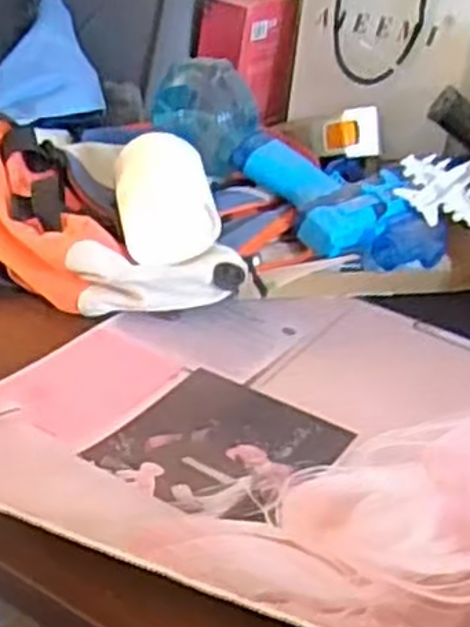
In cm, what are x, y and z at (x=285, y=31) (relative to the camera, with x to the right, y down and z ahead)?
(5.0, -28.5, 96.1)

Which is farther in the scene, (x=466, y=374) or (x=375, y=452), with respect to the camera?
(x=466, y=374)

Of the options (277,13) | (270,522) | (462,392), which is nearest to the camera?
(270,522)

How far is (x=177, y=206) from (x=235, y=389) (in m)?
0.16

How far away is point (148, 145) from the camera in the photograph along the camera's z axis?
0.74m

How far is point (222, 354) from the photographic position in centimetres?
63.1

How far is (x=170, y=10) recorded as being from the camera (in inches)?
35.57

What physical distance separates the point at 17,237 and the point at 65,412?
18.2 centimetres

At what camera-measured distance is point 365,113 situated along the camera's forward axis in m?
0.80

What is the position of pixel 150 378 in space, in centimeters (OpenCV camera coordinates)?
(-5.6, 4.3, 58.7)

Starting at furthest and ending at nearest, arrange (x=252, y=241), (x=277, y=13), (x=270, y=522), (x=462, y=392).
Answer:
(x=277, y=13) → (x=252, y=241) → (x=462, y=392) → (x=270, y=522)

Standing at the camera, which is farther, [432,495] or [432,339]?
[432,339]

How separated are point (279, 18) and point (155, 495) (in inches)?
24.14

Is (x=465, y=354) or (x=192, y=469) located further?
(x=465, y=354)

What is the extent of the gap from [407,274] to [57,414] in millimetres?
342

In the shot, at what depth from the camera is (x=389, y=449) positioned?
55.9 centimetres

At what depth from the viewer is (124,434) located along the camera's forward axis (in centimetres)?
52.7

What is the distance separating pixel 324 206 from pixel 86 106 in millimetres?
241

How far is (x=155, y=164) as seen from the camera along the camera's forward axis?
719 millimetres

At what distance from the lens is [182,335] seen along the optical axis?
0.64 m

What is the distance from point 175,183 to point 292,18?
34.3 centimetres

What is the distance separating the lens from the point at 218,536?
44.9cm

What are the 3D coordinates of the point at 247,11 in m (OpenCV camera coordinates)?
(0.009, -0.286, 0.900)
